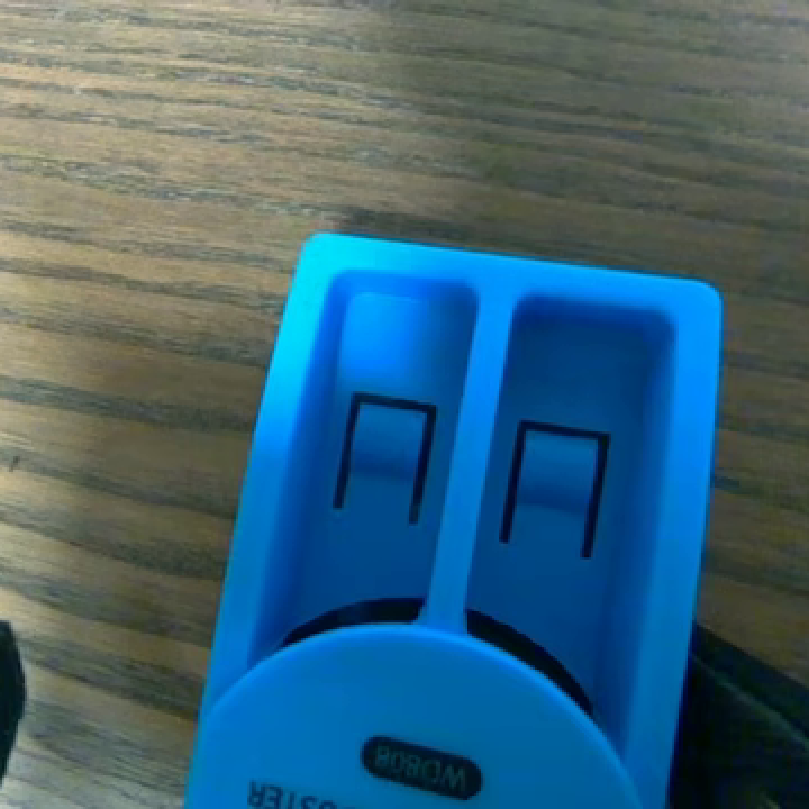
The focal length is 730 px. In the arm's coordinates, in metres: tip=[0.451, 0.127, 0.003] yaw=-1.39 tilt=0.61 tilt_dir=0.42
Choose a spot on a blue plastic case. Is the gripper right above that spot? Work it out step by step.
Blue plastic case: pixel (461, 587)
Where the gripper would land: (322, 664)
Gap right in the picture ≈ 0.018 m
Gap up in the picture ≈ 0.012 m
Picture right, in the arm's axes = (cos(yaw), sin(yaw)) = (cos(-1.39), sin(-1.39)) = (0.180, -0.984)
Picture up, in the arm's axes = (-sin(yaw), cos(yaw)) = (0.984, 0.180)
Move = gap right × picture right + gap up × picture up = 0.018 × (0.180, -0.984) + 0.012 × (0.984, 0.180) = (0.015, -0.016) m
Target = tip + move = (0.451, 0.127) + (0.015, -0.016) = (0.466, 0.111) m
Length of the move = √(0.015² + (-0.016)²) = 0.022 m
Lined up (within 0.02 m)? 0.022 ≥ 0.02, so no
